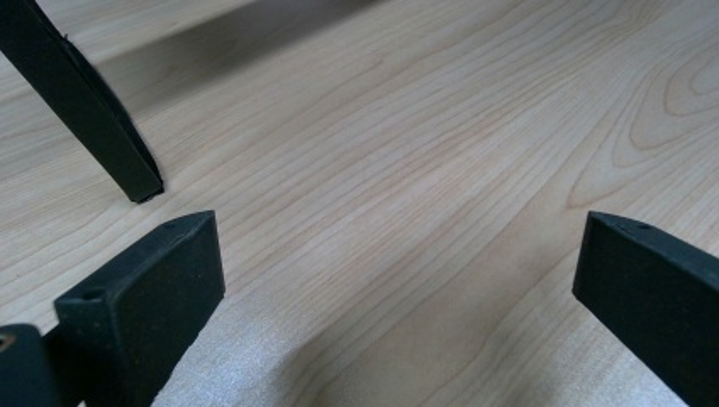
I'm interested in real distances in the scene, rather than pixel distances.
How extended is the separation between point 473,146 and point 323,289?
0.426ft

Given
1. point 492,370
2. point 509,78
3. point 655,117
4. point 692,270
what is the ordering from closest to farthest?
point 692,270 < point 492,370 < point 655,117 < point 509,78

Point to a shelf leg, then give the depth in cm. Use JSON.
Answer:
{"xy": [85, 109], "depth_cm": 17.5}

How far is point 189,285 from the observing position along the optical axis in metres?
0.079

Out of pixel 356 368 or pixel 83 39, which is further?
pixel 83 39

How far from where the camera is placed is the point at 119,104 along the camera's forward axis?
30.5cm

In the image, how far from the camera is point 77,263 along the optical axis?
0.205m

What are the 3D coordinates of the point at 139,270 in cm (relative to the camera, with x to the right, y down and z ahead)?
(-3.9, 1.2, 6.5)

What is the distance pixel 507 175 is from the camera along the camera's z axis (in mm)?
215

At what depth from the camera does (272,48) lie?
0.342 meters

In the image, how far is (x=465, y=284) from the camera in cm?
17.5

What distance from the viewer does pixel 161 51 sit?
0.359 m

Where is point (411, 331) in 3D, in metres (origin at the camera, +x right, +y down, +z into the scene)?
(0.023, 0.057, 0.163)

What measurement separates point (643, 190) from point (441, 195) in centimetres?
10.8

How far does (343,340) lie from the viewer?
0.538 feet

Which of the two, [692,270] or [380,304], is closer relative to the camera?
[692,270]

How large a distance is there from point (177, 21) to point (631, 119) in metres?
0.439

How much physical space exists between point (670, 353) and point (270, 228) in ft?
0.582
